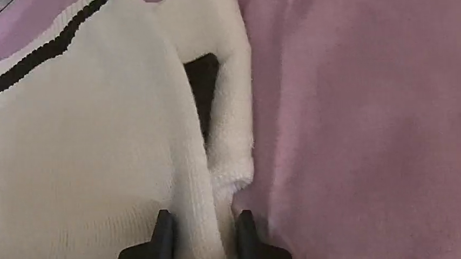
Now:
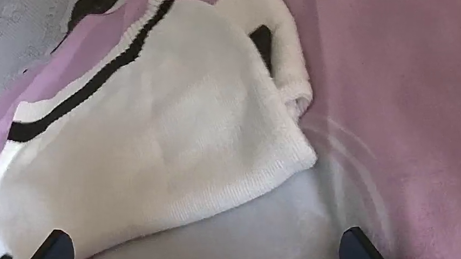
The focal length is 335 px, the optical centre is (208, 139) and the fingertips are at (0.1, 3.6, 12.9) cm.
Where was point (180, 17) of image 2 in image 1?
[112, 14]
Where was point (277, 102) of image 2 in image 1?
[202, 172]
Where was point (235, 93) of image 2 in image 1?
[153, 142]
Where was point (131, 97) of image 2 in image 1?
[49, 102]
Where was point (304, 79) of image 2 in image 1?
[246, 152]
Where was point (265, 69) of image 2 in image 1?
[196, 124]
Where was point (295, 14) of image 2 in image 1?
[254, 42]
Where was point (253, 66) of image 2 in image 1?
[181, 111]
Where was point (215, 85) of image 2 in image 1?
[132, 122]
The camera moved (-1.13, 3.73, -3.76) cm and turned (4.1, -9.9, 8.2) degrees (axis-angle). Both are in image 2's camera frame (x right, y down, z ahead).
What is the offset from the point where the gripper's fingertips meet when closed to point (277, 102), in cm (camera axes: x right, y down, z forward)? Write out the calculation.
In image 1: (202, 172)
Lens distortion: small
With the camera's turn undone = (202, 172) rotated by (-4.1, 9.9, -8.2) degrees = (267, 193)
Shift in y = 193 - 102 = 91 px
Pixels from centre = 193 - 139 = 54 px
Depth = (focal length · move down - pixels from centre · move ahead) / shift = (335 · 3.73 - 54 · (-3.76)) / 91 = (1249.55 - (-203.04)) / 91 = 1452.59 / 91 = 16.0 cm
Right of the camera = (x - centre x) · depth / focal length = (277 - 208) · 16.0 / 335 = 3.3 cm
Down from the camera = (y - centre y) · depth / focal length = (102 - 139) · 16.0 / 335 = -1.8 cm
Offset = (right, down, depth) - fingertips = (3.3, -1.8, 16.0) - (0.1, 3.6, 12.9) = (3.2, -5.4, 3.1) cm
Would the fingertips close on that exact spot? no
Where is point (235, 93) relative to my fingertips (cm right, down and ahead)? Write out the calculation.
In image 1: (153, 142)
Lens distortion: small
With the camera's turn undone = (153, 142) rotated by (-4.1, 9.9, -8.2) degrees = (214, 169)
Shift in y = 169 - 93 = 76 px
Pixels from centre = 169 - 139 = 30 px
Depth = (focal length · move down - pixels from centre · move ahead) / shift = (335 · 3.73 - 30 · (-3.76)) / 76 = (1249.55 - (-112.8)) / 76 = 1362.35 / 76 = 17.9 cm
Right of the camera = (x - centre x) · depth / focal length = (235 - 208) · 17.9 / 335 = 1.4 cm
Down from the camera = (y - centre y) · depth / focal length = (93 - 139) · 17.9 / 335 = -2.5 cm
Offset = (right, down, depth) - fingertips = (1.4, -2.5, 17.9) - (0.1, 3.6, 12.9) = (1.3, -6.1, 5.0) cm
Would the fingertips close on that exact spot? no
